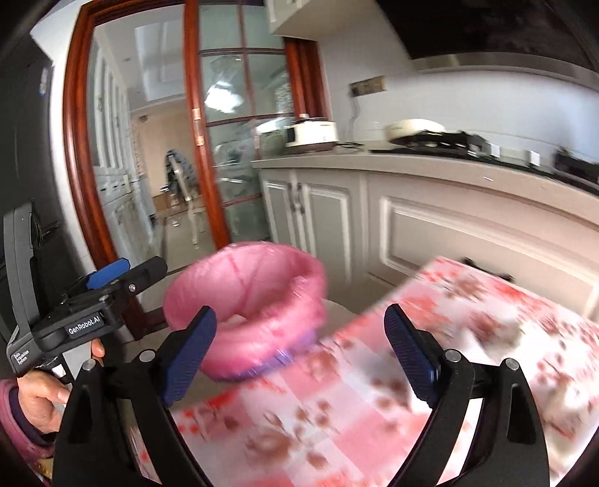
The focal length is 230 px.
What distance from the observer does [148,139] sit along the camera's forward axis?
155.69 inches

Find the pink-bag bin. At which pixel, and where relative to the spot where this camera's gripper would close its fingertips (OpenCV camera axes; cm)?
[261, 295], offset (-7.9, 5.8, 31.7)

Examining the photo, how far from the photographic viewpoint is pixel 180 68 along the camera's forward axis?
267.8 cm

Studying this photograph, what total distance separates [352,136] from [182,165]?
1902mm

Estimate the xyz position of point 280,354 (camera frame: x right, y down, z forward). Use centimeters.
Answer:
(-2.5, 12.7, 25.6)

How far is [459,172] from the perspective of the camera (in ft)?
1.102

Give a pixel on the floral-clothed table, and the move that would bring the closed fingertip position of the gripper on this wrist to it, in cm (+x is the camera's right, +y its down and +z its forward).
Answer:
(359, 387), offset (6.3, 11.8, 8.8)

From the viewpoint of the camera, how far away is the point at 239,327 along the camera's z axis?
22.8 centimetres

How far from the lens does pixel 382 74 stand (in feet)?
2.922

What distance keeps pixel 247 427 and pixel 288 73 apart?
5.614 ft

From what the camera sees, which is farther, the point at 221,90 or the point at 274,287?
the point at 221,90

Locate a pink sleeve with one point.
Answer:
(10,413)

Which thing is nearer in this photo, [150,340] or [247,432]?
[247,432]

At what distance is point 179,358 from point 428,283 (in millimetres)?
395

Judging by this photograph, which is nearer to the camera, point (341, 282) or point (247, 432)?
point (247, 432)

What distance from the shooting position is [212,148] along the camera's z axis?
3.870 feet

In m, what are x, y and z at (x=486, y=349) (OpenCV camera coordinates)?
(0.240, 0.132, 0.206)

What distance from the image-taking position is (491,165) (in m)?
0.294

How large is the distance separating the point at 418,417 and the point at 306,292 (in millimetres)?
192

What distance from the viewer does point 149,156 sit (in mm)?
4119
